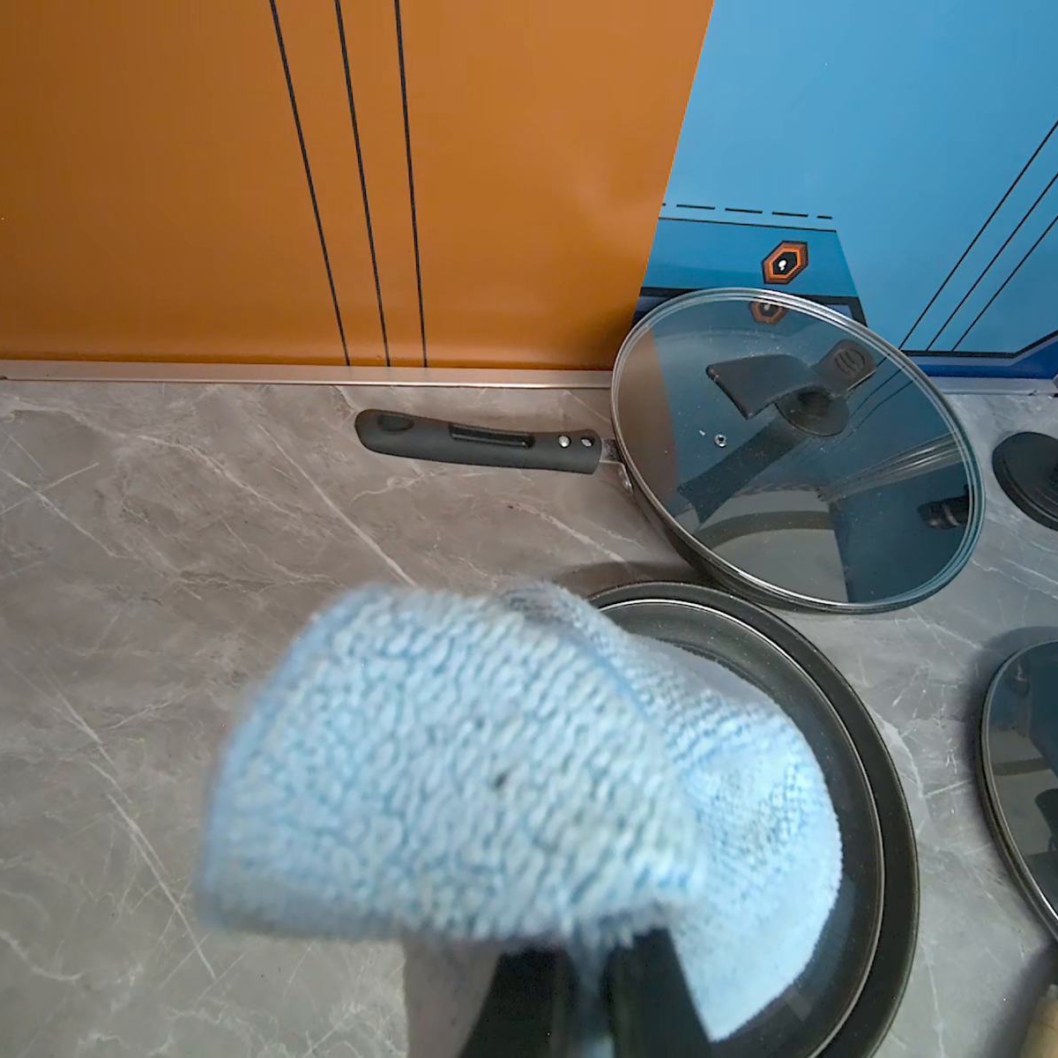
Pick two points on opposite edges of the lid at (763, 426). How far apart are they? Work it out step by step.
True size ≈ 31.0 cm
Edges: (630, 334), (963, 564)
Size in the image = sqrt((963 - 630)^2 + (564 - 334)^2) = 405 px
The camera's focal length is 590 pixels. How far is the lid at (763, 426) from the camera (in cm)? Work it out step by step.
Depth = focal length * true size / size in the image = 590 * 31.0 / 405 = 45.2 cm
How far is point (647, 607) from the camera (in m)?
0.437
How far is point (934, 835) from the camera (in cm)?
41.5
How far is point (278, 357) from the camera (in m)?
0.560
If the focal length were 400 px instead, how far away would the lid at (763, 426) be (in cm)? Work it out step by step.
Depth = focal length * true size / size in the image = 400 * 31.0 / 405 = 30.6 cm
